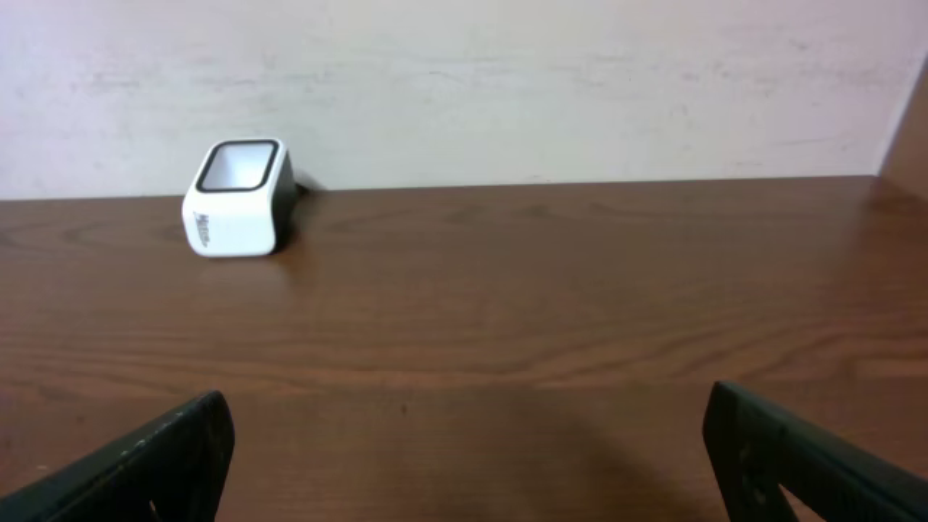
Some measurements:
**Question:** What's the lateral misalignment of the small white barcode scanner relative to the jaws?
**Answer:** 21.0 centimeters to the left

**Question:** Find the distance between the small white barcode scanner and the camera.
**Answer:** about 44.2 centimeters

